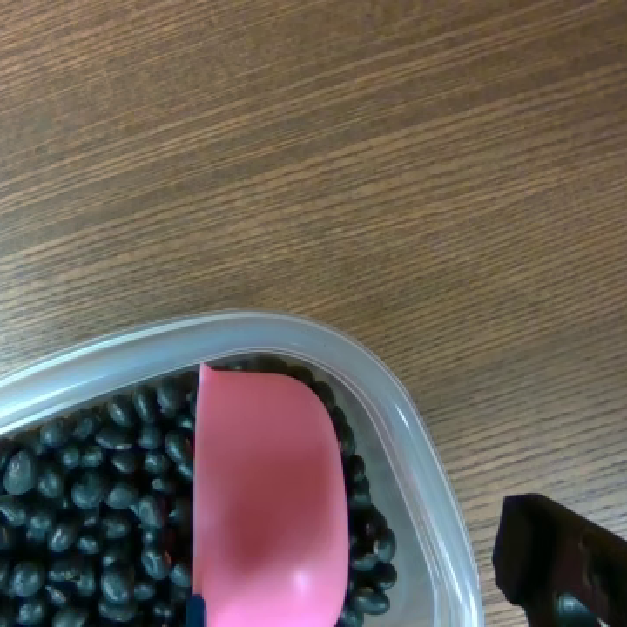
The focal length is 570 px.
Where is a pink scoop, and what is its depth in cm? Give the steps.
Position in the image: (270, 490)
Opposite edges: (194, 496), (343, 496)
Apparent size = 343 - 194 = 149 px
Actual size ≈ 3.6 cm
Distance = focal length · actual size / apparent size = 570 · 3.6 / 149 = 13.8 cm
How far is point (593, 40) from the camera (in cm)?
19.9
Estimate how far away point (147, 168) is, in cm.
20.9
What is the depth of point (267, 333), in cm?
13.5
